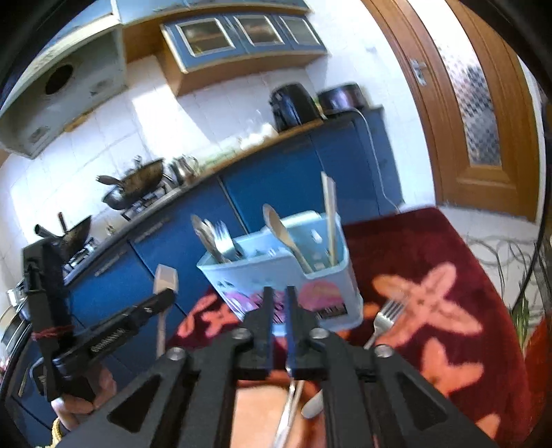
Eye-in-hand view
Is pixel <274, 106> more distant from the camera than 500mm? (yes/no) yes
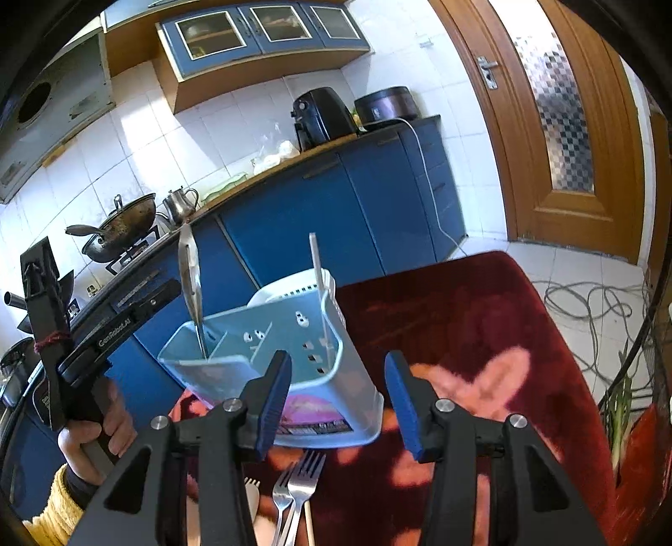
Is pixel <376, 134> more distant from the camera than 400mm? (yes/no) yes
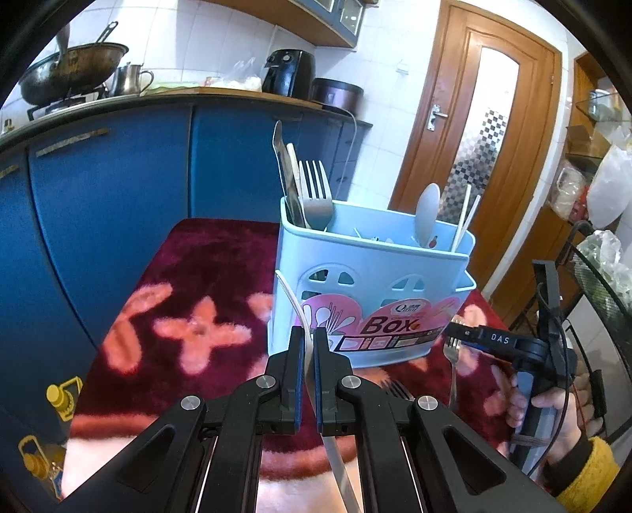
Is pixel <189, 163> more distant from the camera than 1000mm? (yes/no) no
